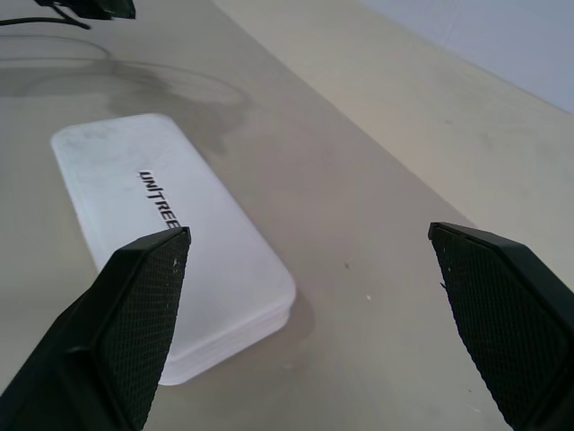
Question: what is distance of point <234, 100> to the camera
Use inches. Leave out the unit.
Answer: 14.1

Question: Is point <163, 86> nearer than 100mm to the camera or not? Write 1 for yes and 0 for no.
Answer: 0

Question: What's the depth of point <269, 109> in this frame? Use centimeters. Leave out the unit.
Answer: 35.8

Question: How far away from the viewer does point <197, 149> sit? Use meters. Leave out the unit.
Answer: 0.288

